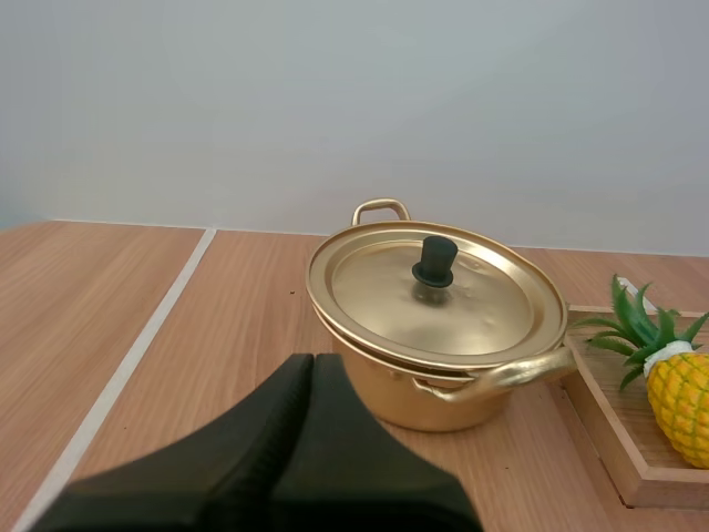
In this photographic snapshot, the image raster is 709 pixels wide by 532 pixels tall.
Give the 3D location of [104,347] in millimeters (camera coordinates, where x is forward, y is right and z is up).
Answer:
(321, -194, -64)

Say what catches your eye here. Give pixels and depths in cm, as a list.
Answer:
- pot (443, 378): 21.9 cm

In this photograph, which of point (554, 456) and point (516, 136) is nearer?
point (554, 456)

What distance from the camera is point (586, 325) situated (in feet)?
1.198

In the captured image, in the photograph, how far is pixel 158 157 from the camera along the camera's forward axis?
44.9 cm

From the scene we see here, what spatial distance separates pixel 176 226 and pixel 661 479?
48.3 cm

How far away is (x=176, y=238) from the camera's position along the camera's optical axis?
469mm

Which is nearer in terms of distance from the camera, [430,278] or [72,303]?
[430,278]

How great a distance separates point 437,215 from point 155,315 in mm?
303

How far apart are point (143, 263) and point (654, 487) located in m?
0.438

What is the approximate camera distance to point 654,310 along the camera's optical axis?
40.5 cm

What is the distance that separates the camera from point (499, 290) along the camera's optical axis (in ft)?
0.953

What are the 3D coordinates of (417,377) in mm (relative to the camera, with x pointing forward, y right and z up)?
(224, 29, -60)

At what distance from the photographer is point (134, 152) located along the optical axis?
0.446m

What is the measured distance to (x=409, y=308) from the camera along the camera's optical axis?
0.259m

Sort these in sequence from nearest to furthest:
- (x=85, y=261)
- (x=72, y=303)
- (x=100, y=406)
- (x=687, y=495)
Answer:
(x=687, y=495) → (x=100, y=406) → (x=72, y=303) → (x=85, y=261)

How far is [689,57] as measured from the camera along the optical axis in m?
0.398

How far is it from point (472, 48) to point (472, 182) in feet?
0.436
